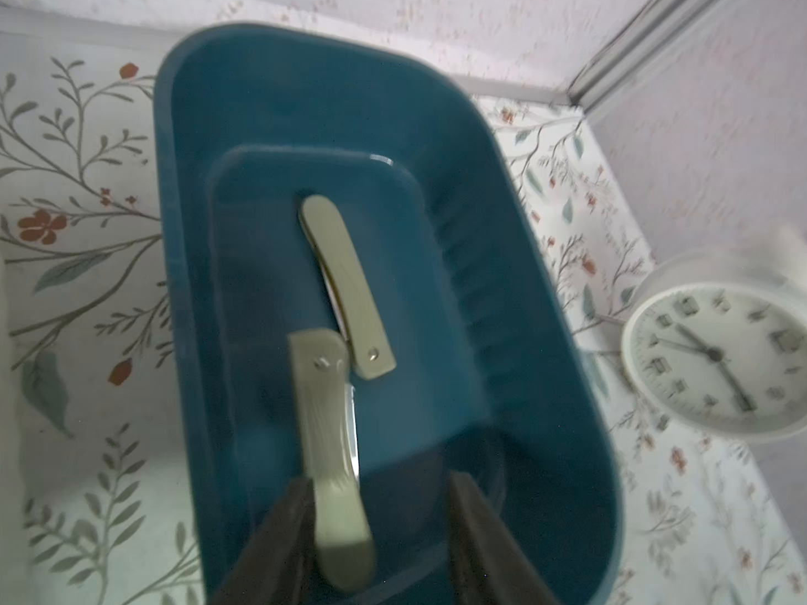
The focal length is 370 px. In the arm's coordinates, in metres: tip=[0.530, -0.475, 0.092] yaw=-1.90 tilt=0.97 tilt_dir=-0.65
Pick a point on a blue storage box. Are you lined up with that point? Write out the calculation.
Blue storage box: pixel (458, 147)
Where the gripper would land, going straight down: (317, 485)
Gap right in the image: about 0.058 m
Gap up in the image: about 0.161 m
Image right, in the arm's axes = (cos(yaw), sin(yaw)) = (cos(-1.90), sin(-1.90)) = (-0.323, -0.946)
Image up, in the arm's axes = (-sin(yaw), cos(yaw)) = (0.946, -0.323)
Move = gap right * image right + gap up * image up = 0.058 * (-0.323, -0.946) + 0.161 * (0.946, -0.323) = (0.134, -0.107) m
Target = tip + move = (0.530, -0.475) + (0.134, -0.107) = (0.664, -0.582) m
Distance to move = sqrt(0.134^2 + (-0.107)^2) = 0.171 m
Lined up (within 0.02 m)? 0.171 >= 0.02, so no
